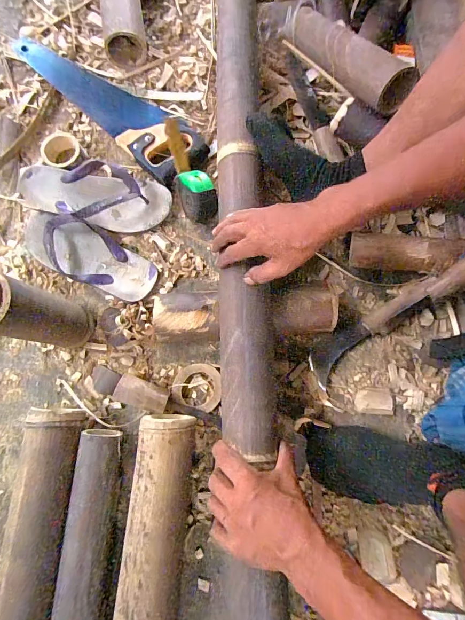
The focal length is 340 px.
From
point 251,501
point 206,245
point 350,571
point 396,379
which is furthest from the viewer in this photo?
point 206,245

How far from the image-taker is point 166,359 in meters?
0.550

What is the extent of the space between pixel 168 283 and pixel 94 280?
124mm

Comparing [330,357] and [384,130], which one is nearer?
[384,130]

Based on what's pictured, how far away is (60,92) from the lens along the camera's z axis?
24.96 inches

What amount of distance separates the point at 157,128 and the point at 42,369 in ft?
1.519

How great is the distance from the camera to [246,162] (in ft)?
1.673

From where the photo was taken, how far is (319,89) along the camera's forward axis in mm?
639

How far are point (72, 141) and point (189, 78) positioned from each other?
0.255 meters

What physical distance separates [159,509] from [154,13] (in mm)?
901

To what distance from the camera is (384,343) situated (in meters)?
0.549

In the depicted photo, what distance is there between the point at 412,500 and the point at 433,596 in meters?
0.115

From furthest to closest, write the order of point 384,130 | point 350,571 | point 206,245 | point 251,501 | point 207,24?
1. point 207,24
2. point 206,245
3. point 384,130
4. point 251,501
5. point 350,571

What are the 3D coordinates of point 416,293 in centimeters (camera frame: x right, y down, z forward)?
(27.7, -2.5, 51.0)

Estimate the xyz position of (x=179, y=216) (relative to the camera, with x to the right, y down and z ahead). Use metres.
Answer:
(-0.095, -0.167, 0.596)

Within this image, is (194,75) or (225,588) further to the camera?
(194,75)

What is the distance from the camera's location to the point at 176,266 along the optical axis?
57.6 centimetres

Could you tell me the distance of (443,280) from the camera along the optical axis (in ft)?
1.510

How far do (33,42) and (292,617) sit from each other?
1.074 metres

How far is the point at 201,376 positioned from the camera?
542mm

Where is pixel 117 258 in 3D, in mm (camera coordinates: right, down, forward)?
(-195, -88, 575)

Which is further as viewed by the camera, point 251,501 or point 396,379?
point 396,379

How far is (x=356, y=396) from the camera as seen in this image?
20.77 inches
